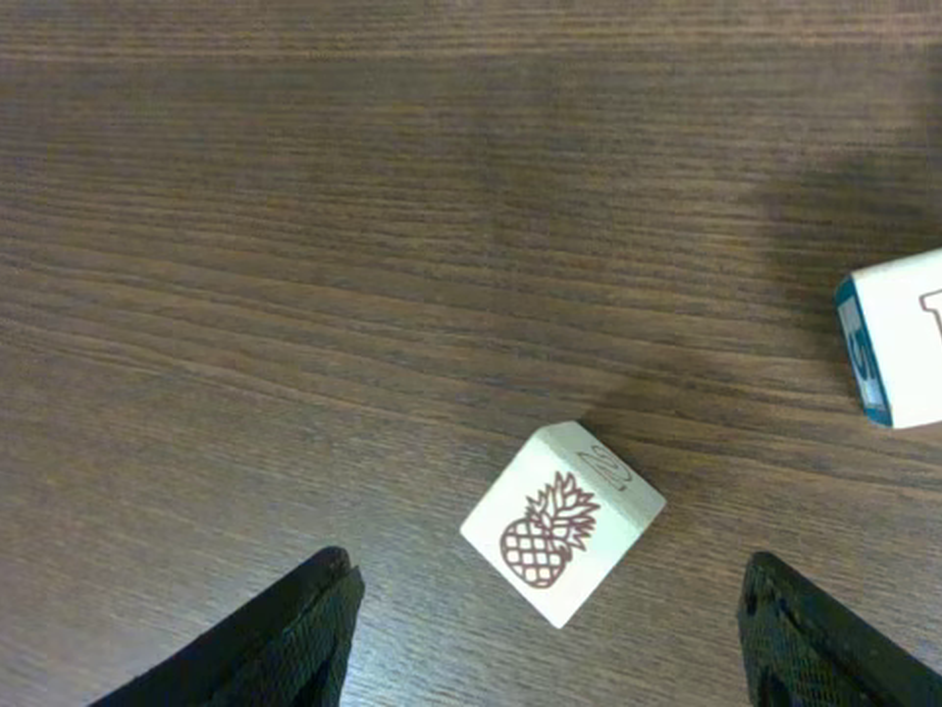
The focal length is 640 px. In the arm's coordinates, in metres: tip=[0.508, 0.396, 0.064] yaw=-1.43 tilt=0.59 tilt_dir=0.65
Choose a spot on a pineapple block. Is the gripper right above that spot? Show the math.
Pineapple block: pixel (570, 507)
Going straight down, the gripper lands at: (600, 536)
Gap right in the image ≈ -0.006 m
Gap up in the image ≈ 0.005 m
Image right, in the arm's axes = (cos(yaw), sin(yaw)) = (cos(-1.43), sin(-1.43)) = (0.140, -0.990)
Image up, in the arm's axes = (-sin(yaw), cos(yaw)) = (0.990, 0.140)
Move = gap right × image right + gap up × image up = -0.006 × (0.140, -0.990) + 0.005 × (0.990, 0.140) = (0.004, 0.007) m
Target = tip + move = (0.508, 0.396) + (0.004, 0.007) = (0.512, 0.403) m
Length of the move = √(0.004² + 0.007²) = 0.008 m
Lined up (within 0.02 m)? 0.008 < 0.02, so yes
